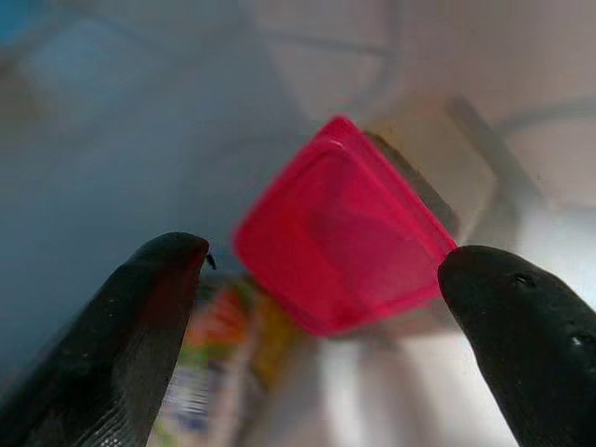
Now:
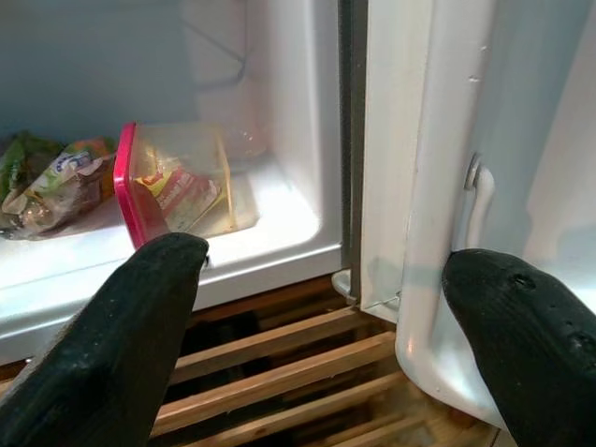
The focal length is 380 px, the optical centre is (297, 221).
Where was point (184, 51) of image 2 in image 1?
[295, 106]
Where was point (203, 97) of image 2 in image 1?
hidden
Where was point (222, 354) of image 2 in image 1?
out of view
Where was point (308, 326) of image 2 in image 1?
out of view
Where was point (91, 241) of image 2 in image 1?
out of view
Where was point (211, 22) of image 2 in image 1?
[325, 42]
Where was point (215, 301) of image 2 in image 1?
out of view
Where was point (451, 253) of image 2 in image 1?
on the gripper
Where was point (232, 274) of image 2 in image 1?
out of view
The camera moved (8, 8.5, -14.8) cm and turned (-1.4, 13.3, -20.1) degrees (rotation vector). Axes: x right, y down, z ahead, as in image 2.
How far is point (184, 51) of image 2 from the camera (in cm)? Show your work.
Same point in image 1: (295, 106)
Lens distortion: small
Corrected for the turn = (295, 106) rotated by (1.4, -13.3, 20.1) degrees = (250, 85)
Disparity in x = 250 - 184 = 66 px
Pixels from centre = 250 - 297 = -47 px
Depth = (focal length * move right - pixels from centre * move ahead) / disparity = (380 * 8 - (-47) * (-14.8)) / 66 = (3040 - 695.6) / 66 = 2344.4 / 66 = 35.5 cm
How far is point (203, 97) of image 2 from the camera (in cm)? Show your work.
Same point in image 1: hidden, so can't triangulate
Depth ≈ 37.1 cm
